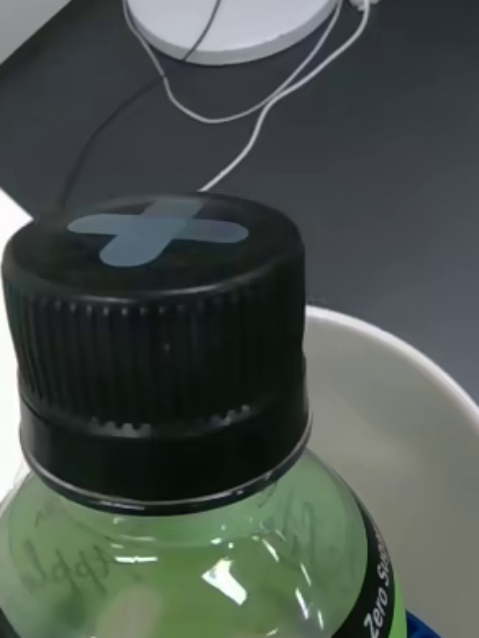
From the lens, the surface at (48, 110) is about 1.68 meters away.
Relative to the camera, the surface at (327, 392) sits at a depth of 0.33 meters.
From the lens, the surface at (322, 79) is about 1.61 meters away.
From the viewpoint of this photo, the surface at (338, 109) is 1.56 meters away.
From the surface at (322, 79) to the surface at (315, 266) it is 0.51 meters.
The estimated depth of the surface at (409, 92) from the camera is 1.56 meters.
